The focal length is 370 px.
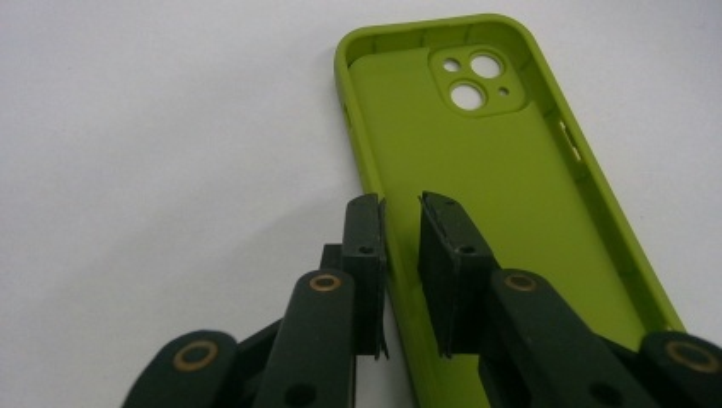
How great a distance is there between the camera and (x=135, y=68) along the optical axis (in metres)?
0.134

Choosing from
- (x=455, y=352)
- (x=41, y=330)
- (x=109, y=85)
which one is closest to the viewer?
(x=455, y=352)

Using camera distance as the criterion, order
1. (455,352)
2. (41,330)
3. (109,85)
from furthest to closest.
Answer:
(109,85) → (41,330) → (455,352)

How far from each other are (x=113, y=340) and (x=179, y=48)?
104 millimetres

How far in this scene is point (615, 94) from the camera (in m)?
0.147

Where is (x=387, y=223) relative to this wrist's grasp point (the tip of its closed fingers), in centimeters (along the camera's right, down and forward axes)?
(-0.3, -0.2, -1.6)

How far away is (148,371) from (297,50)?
0.124m

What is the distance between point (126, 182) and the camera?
0.117m

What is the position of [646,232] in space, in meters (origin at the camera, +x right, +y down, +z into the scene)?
(0.098, 0.010, 0.126)

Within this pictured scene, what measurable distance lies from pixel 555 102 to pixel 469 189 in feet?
0.151

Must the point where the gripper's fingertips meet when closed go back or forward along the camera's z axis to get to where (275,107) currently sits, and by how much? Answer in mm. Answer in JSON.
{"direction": "forward", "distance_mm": 19}

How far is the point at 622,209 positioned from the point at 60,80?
203mm

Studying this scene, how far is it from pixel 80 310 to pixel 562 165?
0.158m

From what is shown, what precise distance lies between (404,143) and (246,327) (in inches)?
3.05

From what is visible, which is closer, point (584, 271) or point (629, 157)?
point (584, 271)

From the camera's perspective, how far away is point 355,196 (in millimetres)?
122

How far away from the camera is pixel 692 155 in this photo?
13.9cm

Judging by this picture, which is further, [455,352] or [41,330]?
[41,330]

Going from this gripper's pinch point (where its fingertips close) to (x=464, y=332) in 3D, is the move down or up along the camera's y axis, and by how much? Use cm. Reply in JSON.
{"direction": "down", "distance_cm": 1.9}

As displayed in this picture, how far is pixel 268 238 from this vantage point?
0.375 ft

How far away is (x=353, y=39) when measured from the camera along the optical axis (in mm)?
131

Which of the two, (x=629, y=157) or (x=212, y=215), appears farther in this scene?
(x=629, y=157)

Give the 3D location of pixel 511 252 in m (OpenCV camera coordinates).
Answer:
(0.044, 0.014, 0.109)

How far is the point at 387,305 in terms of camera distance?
0.317 feet

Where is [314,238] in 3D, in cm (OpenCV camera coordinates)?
(-1.5, 1.1, 11.6)

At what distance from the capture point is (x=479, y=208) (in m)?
0.119

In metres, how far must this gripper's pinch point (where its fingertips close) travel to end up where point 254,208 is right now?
0.044
